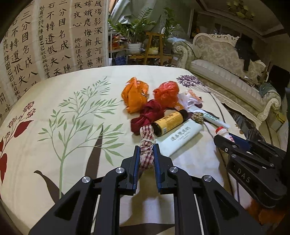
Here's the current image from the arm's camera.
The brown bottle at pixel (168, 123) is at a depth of 17 centimeters.
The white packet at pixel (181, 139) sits 16 centimeters from the camera.
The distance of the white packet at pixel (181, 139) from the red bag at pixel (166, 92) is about 9 centimeters.
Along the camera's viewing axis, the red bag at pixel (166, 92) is 20 centimeters out.
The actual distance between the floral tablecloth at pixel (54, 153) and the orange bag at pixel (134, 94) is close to 17 centimeters.
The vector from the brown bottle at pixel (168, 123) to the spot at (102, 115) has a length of 12 centimeters.
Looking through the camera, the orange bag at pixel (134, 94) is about 19 centimeters away.
